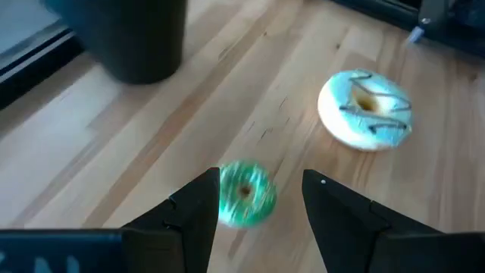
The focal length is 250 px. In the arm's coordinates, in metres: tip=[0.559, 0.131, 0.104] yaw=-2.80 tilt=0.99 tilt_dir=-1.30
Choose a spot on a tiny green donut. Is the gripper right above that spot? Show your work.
Tiny green donut: pixel (244, 194)
Where the gripper would land: (246, 235)
Gap right in the image ≈ -0.004 m
Gap up in the image ≈ 0.024 m
Image right, in the arm's axes = (cos(yaw), sin(yaw)) = (cos(-2.80), sin(-2.80)) = (-0.942, -0.335)
Image up, in the arm's axes = (-sin(yaw), cos(yaw)) = (0.335, -0.942)
Move = gap right × image right + gap up × image up = -0.004 × (-0.942, -0.335) + 0.024 × (0.335, -0.942) = (0.012, -0.021) m
New position = tip + move = (0.559, 0.131) + (0.012, -0.021) = (0.571, 0.110) m
Length of the move = √(0.012² + (-0.021)²) = 0.024 m
Lined up (within 0.02 m)? 0.024 ≥ 0.02, so no
